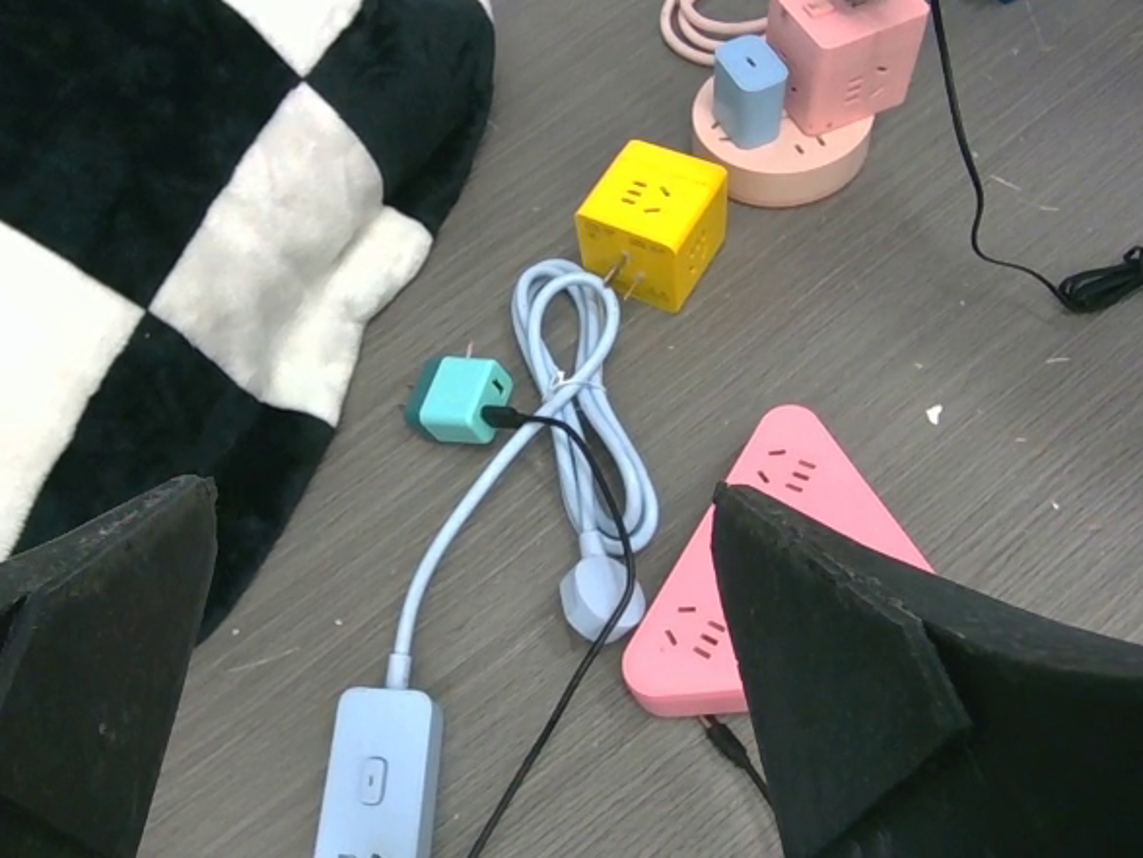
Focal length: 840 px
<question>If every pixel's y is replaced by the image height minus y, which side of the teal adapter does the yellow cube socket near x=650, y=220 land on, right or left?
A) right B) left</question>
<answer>A) right</answer>
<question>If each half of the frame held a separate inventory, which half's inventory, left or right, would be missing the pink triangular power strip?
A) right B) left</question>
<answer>B) left</answer>
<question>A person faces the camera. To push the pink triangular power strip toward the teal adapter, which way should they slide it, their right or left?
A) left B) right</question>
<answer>B) right</answer>
